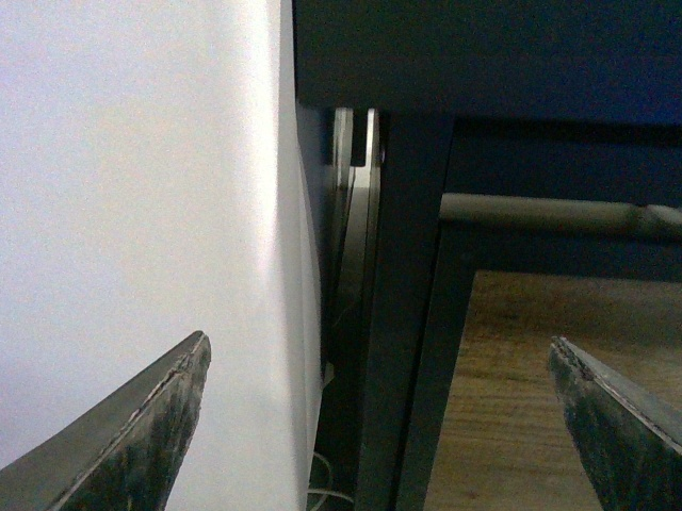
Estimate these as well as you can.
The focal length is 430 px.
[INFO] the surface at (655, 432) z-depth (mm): 71
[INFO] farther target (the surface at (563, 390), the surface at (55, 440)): surface at (563, 390)
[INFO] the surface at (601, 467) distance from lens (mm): 83
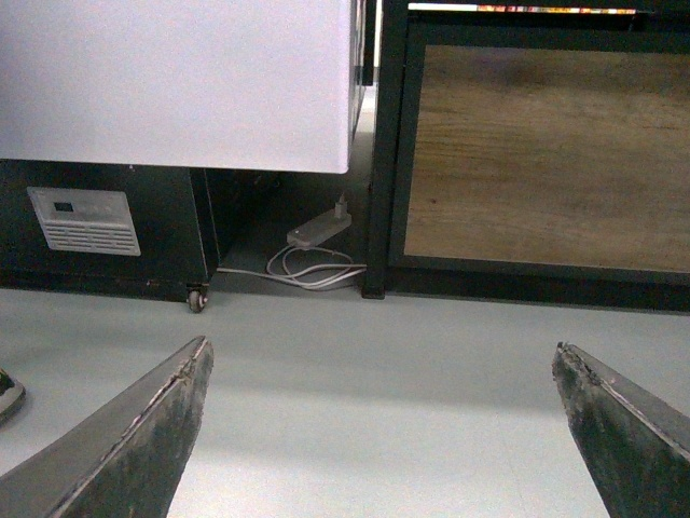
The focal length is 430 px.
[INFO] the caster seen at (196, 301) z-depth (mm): 957
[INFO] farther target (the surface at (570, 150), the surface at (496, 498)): surface at (570, 150)
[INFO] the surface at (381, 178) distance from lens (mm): 872
